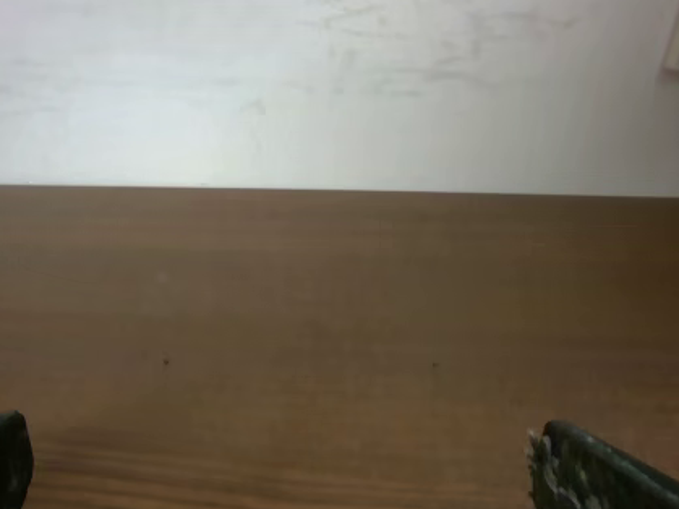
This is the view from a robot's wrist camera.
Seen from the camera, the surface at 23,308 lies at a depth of 40.4 cm.
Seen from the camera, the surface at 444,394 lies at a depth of 34.9 cm.
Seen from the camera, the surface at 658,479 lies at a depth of 7.5 cm.
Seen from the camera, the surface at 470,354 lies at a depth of 38.4 cm.
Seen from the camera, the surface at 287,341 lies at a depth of 38.6 cm.
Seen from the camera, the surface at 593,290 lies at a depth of 46.4 cm.
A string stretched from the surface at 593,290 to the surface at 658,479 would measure 42.5 cm.
